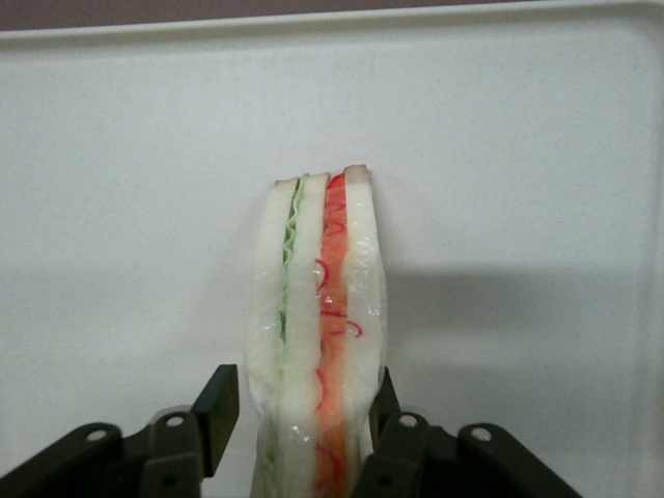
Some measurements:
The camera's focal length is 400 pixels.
[INFO] depth to the spot at pixel column 550, row 120: 18.8cm
[INFO] the spot at pixel column 632, row 324 or the sandwich located at column 315, row 331 farther away: The spot at pixel column 632, row 324
[INFO] the spot at pixel column 230, row 264 range from camera: 20.8cm
[INFO] depth at the spot at pixel column 106, row 220: 21.0cm
[INFO] the sandwich located at column 315, row 331 / the spot at pixel column 105, row 399 distance: 15.7cm
